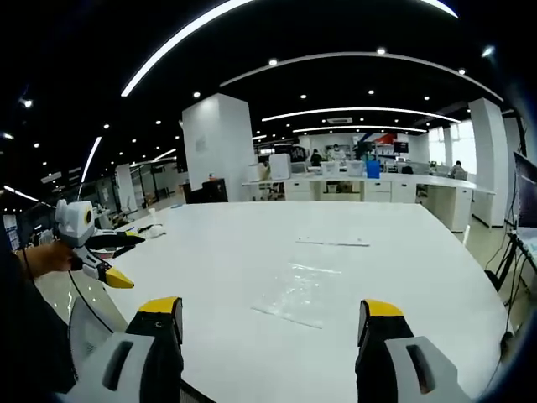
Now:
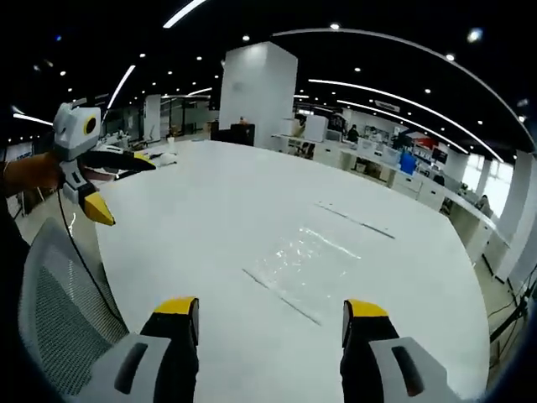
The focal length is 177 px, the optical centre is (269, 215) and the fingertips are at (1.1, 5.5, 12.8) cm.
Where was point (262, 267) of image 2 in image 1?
[265, 301]
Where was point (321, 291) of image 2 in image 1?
[318, 305]
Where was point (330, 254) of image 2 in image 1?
[319, 277]
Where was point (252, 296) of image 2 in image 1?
[265, 323]
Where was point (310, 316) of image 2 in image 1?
[314, 324]
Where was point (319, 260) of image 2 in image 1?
[311, 284]
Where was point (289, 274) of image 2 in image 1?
[289, 300]
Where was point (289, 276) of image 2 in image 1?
[290, 302]
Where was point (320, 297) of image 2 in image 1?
[318, 310]
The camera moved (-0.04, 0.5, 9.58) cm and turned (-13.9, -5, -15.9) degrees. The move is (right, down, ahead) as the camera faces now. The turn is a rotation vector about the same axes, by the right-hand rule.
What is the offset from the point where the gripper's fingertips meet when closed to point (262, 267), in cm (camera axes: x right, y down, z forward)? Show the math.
In image 1: (265, 301)
Lens distortion: too large to triangulate
Estimated depth ≈ 31.6 cm
Right of the camera ≈ -1.3 cm
Down from the camera ≈ 9.6 cm
Offset = (right, down, depth) - fingertips = (-1.3, 9.6, 31.6) - (1.1, 5.5, 12.8) = (-2.4, 4.1, 18.8) cm
Between the fingers? no
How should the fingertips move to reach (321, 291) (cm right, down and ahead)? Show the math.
In image 1: (318, 305)
Lens distortion: too large to triangulate
Estimated depth ≈ 27.8 cm
Right of the camera ≈ 9.1 cm
Down from the camera ≈ 13.2 cm
Offset = (right, down, depth) - fingertips = (9.1, 13.2, 27.8) - (1.1, 5.5, 12.8) = (8.0, 7.7, 15.0) cm
Between the fingers? no
